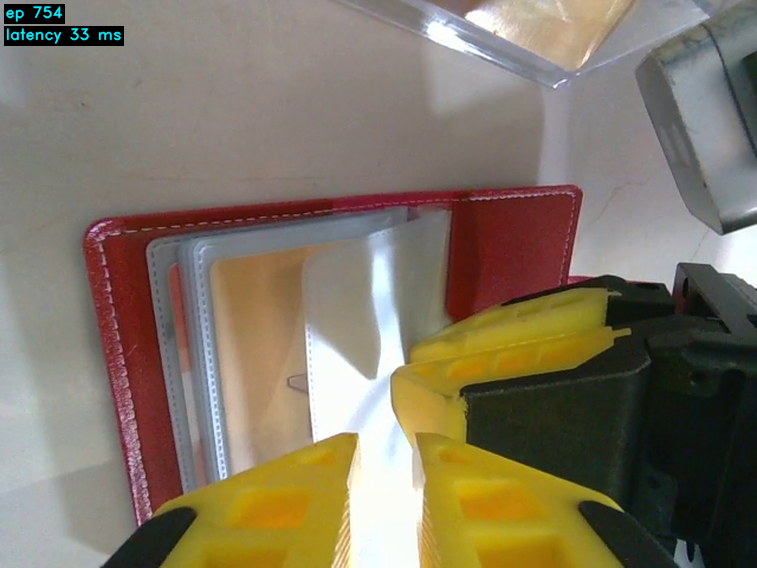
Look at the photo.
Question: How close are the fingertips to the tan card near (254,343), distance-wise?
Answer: 4.6 cm

